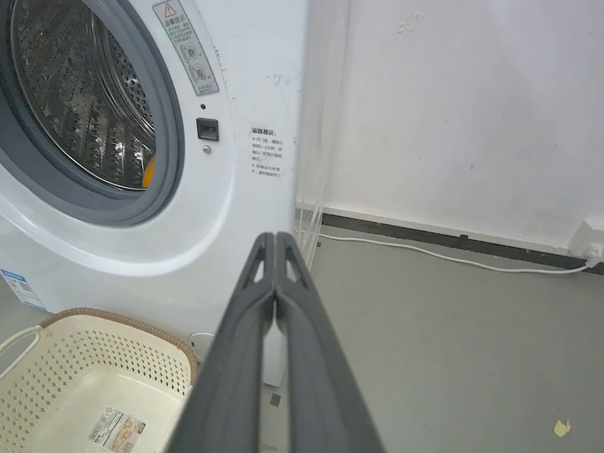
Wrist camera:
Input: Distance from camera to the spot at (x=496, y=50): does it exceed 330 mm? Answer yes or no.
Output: Yes.
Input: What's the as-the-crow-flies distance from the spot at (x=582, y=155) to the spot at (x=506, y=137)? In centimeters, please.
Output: Approximately 17.0 cm.
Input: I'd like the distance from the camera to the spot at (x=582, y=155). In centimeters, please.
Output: 72.6 cm.
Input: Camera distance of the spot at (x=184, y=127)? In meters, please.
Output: 0.330 m from the camera.
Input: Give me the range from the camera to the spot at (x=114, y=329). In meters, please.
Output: Around 0.499 m.
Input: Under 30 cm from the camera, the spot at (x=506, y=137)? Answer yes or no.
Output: No.
